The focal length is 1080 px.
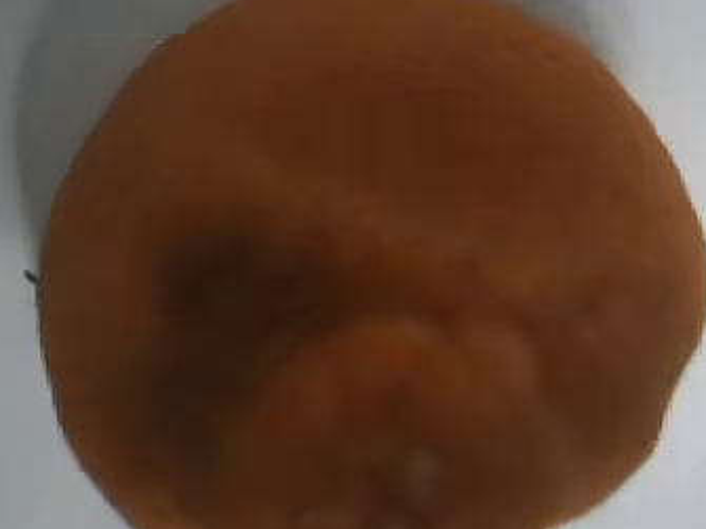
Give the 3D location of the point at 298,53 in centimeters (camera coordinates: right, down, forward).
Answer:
(-0.7, -2.6, 13.1)

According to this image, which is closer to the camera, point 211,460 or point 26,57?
point 211,460

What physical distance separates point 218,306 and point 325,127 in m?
0.02

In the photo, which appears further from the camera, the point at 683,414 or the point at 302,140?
the point at 683,414

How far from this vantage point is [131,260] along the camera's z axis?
0.418 feet

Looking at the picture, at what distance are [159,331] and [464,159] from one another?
0.130 feet

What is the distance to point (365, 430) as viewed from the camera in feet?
0.33

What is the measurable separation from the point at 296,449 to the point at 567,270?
36mm

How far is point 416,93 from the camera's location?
123mm

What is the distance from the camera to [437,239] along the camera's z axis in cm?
11.3

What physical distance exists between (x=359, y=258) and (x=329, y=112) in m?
0.02

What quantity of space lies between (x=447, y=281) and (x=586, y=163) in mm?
25

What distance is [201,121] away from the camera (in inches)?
5.11

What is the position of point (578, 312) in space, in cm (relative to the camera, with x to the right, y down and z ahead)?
(2.4, 0.5, 11.5)

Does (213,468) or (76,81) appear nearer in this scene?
(213,468)

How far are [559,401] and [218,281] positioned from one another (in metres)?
0.04

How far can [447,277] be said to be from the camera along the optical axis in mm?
111

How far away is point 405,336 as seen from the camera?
0.10 meters

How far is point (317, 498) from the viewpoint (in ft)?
0.33

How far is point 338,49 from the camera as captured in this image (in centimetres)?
12.9

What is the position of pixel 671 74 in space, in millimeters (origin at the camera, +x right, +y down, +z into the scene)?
(46, -28, 158)
